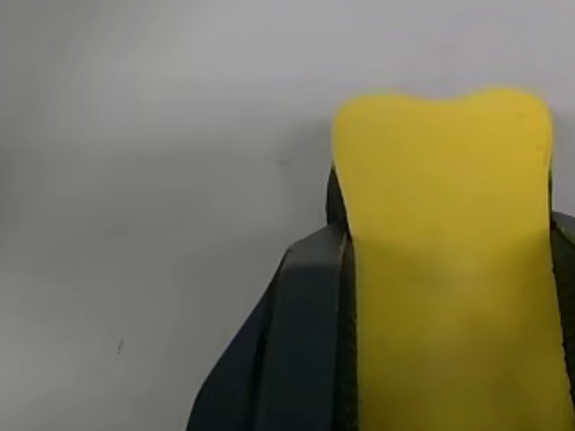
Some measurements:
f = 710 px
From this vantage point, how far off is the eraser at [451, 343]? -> roughly 3.3 inches
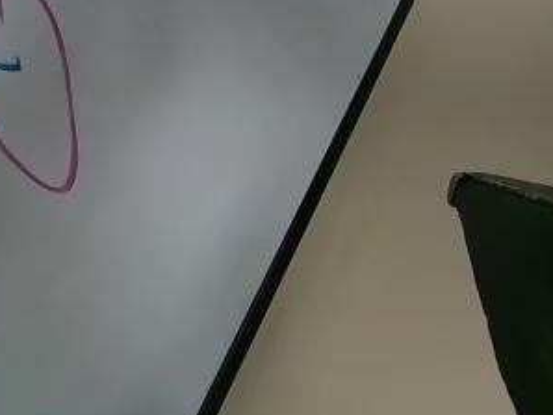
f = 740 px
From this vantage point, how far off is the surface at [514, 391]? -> roughly 3.8 inches
